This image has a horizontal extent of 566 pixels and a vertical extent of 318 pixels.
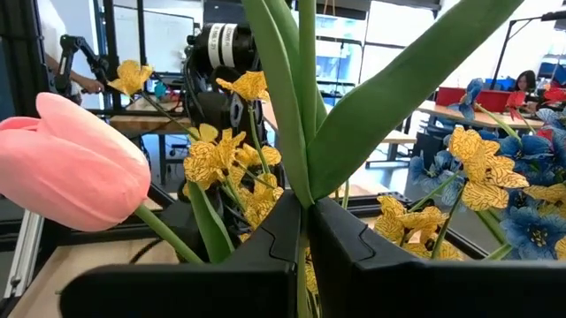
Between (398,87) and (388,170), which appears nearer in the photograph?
(398,87)

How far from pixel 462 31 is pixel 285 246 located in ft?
0.279

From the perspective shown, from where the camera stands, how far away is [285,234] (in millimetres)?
69

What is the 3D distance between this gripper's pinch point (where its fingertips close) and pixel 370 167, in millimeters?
3754

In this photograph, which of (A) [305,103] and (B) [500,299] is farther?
(A) [305,103]

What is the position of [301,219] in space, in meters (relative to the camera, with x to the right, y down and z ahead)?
(0.006, 0.019, 0.086)

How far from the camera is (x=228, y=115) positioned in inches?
12.14

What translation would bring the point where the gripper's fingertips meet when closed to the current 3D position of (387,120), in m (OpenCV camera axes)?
(0.025, -0.030, -0.014)

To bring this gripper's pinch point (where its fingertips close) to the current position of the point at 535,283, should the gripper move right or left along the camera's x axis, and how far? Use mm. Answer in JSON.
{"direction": "right", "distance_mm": 20}

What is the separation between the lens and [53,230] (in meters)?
0.466

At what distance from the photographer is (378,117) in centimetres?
9.5

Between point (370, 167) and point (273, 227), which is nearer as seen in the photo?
point (273, 227)

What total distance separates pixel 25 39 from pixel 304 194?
48.6cm

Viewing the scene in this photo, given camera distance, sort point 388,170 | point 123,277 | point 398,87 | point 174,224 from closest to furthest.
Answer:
point 123,277 < point 398,87 < point 174,224 < point 388,170

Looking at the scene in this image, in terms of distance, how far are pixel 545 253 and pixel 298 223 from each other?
172mm

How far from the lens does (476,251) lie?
0.528 metres

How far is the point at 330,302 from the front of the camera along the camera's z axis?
0.249ft

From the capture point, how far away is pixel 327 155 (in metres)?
0.099

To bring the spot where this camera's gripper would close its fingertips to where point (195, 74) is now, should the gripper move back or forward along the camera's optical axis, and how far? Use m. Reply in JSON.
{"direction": "forward", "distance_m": 0.222}

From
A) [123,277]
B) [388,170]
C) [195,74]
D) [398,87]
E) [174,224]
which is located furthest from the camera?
[388,170]

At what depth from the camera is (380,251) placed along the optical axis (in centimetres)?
6.2

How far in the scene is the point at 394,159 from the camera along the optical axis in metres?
3.775

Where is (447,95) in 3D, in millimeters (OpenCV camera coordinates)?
(1825, -660, 3104)

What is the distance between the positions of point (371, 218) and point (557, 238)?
1.673 feet

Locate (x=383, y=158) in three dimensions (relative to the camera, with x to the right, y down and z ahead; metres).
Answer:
(1.361, 0.032, 3.805)

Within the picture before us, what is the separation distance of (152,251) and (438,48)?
519 millimetres

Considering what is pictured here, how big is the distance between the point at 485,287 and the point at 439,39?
0.269 feet
